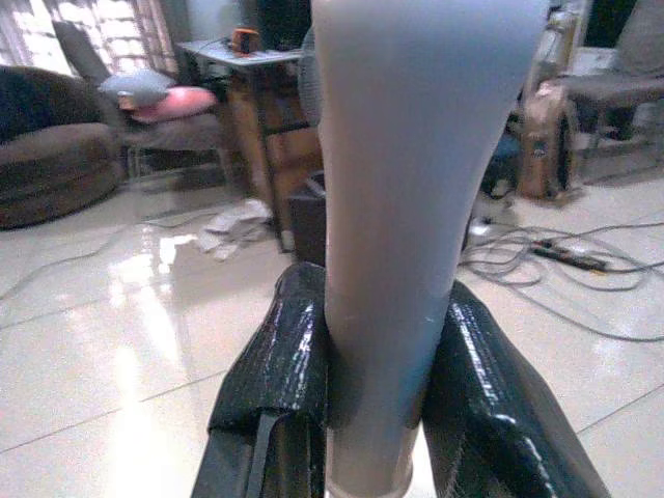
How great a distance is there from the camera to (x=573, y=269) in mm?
1311

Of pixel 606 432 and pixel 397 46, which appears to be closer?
pixel 397 46

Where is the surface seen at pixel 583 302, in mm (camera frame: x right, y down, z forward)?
(693, 142, 1182)

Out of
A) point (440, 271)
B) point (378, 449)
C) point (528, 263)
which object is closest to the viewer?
point (440, 271)

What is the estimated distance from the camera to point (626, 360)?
100.8cm

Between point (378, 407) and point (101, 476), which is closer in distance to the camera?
point (378, 407)

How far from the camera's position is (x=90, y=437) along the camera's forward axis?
94.5 centimetres

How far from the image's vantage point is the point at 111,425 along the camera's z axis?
3.163 feet

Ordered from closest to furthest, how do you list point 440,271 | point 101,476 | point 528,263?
point 440,271
point 101,476
point 528,263

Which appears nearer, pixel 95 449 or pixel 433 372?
pixel 433 372

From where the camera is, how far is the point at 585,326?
111.0cm

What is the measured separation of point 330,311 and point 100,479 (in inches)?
40.70

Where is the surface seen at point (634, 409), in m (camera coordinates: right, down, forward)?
(0.641, 0.337, 0.909)

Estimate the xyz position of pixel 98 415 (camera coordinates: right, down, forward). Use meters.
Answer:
(-0.555, 0.383, 0.991)

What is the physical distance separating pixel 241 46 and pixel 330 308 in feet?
4.71

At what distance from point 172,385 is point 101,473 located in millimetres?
230

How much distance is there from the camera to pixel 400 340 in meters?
0.07

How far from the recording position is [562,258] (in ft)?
4.41

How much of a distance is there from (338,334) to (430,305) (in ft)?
0.05

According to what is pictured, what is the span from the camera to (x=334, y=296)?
2.53 inches

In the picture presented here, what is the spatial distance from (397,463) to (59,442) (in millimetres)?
1122

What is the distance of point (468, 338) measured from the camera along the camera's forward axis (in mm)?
70
